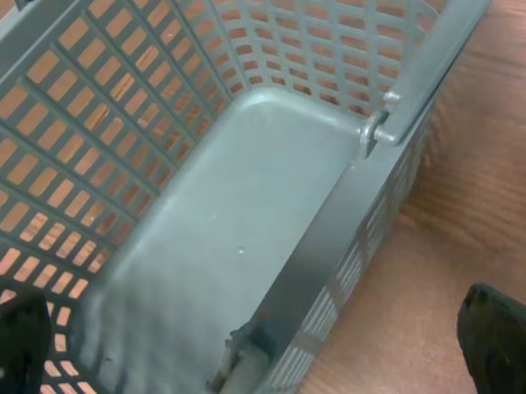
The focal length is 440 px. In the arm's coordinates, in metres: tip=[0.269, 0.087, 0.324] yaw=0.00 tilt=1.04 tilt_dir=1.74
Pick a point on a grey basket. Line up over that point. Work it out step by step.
Grey basket: pixel (149, 165)
Going straight down, the gripper lands at: (300, 347)
Error right in the image ≈ -0.189 m
Error up in the image ≈ 0.213 m
Image right, in the arm's axes = (cos(yaw), sin(yaw)) = (cos(0.00), sin(0.00)) = (1.000, 0.000)
Image up, in the arm's axes = (-sin(yaw), cos(yaw)) = (0.000, 1.000)
Move = error right · image right + error up · image up = -0.189 · (1.000, 0.000) + 0.213 · (0.000, 1.000) = (-0.189, 0.213) m
Target = tip + move = (0.269, 0.087) + (-0.189, 0.213) = (0.080, 0.300) m
Distance to move = √((-0.189)² + 0.213²) = 0.285 m
Lined up to begin with (within 0.02 m)? 0.285 ≥ 0.02, so no
